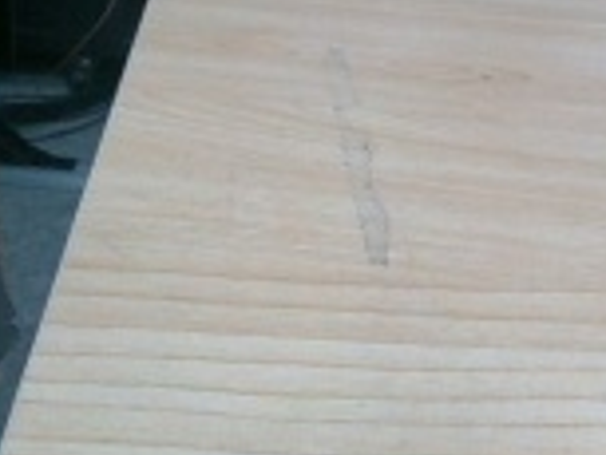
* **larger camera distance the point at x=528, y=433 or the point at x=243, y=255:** the point at x=243, y=255
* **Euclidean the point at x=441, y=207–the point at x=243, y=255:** 68 mm
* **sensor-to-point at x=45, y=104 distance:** 1288 mm
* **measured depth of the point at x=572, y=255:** 251 mm
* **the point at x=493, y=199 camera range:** 271 mm
